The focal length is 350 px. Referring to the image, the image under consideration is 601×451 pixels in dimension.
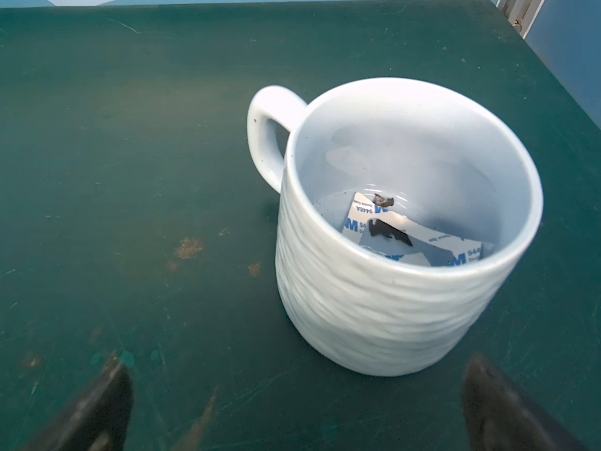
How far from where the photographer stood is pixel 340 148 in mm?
174

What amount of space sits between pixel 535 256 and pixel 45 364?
261 millimetres

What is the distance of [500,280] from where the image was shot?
116 millimetres

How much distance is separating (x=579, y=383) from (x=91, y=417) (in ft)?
0.645

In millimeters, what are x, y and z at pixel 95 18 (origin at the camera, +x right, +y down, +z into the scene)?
(-218, -205, 339)

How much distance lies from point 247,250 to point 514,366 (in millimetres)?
141

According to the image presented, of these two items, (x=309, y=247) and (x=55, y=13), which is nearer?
(x=309, y=247)

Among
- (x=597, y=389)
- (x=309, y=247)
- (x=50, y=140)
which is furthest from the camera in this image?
(x=50, y=140)

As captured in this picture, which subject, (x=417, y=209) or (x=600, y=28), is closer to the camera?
(x=417, y=209)

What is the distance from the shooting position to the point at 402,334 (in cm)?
13.1

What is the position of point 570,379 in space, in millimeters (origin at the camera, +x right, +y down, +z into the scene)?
(123, 64, 173)

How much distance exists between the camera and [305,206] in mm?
116

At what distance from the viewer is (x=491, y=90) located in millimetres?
285

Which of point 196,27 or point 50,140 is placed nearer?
point 50,140

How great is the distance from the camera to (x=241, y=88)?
281 millimetres

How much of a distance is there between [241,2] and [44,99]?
0.733 feet

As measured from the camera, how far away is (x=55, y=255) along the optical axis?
199 millimetres

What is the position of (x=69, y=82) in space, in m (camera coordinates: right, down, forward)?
(-0.200, -0.116, 0.281)

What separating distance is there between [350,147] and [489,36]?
25.8 cm

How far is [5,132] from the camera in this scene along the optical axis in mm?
249

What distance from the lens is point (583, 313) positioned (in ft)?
0.622

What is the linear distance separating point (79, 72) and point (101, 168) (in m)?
0.121

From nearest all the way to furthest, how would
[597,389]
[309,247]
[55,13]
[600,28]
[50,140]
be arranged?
[309,247], [597,389], [50,140], [600,28], [55,13]
